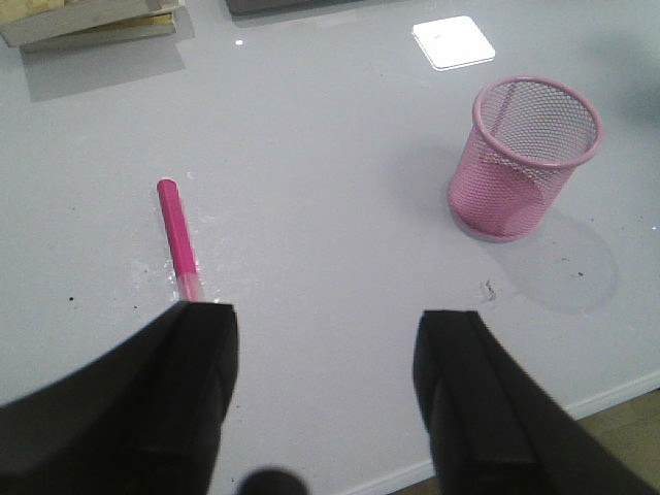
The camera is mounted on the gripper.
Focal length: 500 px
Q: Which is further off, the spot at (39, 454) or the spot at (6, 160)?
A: The spot at (6, 160)
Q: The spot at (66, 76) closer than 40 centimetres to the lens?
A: Nope
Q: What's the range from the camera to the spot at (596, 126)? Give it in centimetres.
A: About 34.8 centimetres
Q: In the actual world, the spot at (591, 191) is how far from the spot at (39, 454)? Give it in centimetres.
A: About 46.5 centimetres
